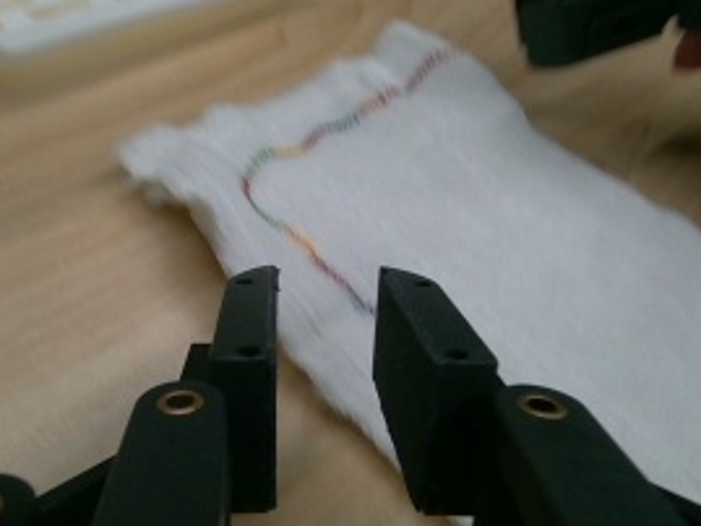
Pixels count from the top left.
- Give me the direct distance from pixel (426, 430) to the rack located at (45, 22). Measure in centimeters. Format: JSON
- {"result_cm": 18.0}
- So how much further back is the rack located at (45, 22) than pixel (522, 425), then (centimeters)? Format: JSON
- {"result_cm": 10.9}
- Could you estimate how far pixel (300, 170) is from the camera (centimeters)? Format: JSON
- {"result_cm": 17.6}
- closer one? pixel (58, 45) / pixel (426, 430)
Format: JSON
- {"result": "pixel (426, 430)"}
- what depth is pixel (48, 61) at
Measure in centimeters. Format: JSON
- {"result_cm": 16.9}
